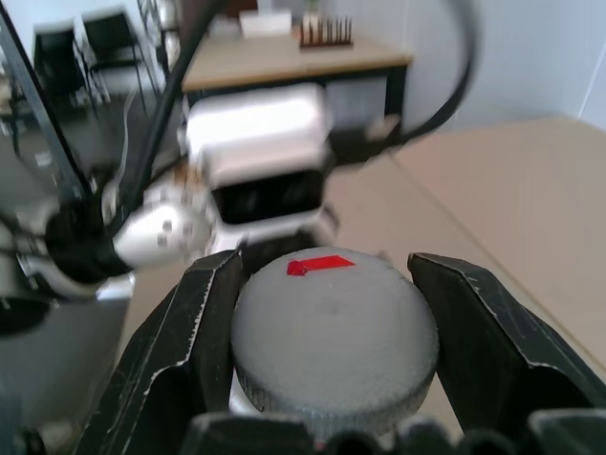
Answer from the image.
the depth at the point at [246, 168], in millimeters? approx. 121 millimeters
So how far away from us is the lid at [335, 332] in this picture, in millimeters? approx. 80 millimeters
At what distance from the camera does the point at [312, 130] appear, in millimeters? approx. 120 millimeters
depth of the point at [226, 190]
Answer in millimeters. approx. 129 millimeters
